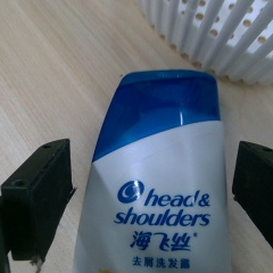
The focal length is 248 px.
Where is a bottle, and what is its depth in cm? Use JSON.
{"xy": [161, 192], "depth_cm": 8.6}
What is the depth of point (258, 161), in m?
0.08
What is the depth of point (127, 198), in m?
0.09
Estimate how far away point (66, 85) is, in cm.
13.3
